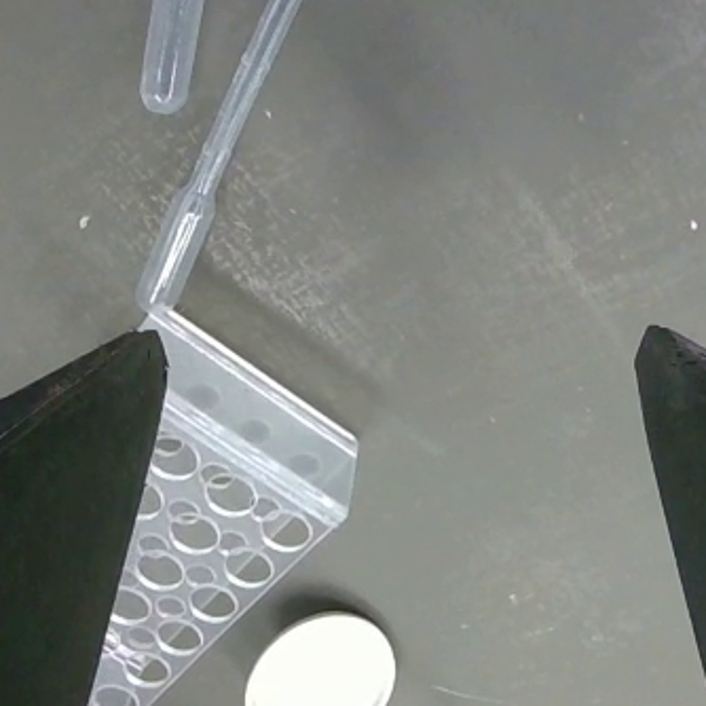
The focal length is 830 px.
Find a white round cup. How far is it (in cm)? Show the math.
Position in the image: (322, 681)
Edge pixels: (248, 681), (394, 681)
Size in pixels = 394 - 248 = 146 px
Real size ≈ 5.2 cm
Distance = focal length · real size / size in pixels = 830 · 5.2 / 146 = 29.6 cm
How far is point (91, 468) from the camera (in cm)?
11.6
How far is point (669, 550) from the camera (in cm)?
26.7
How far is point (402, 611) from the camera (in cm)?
28.5
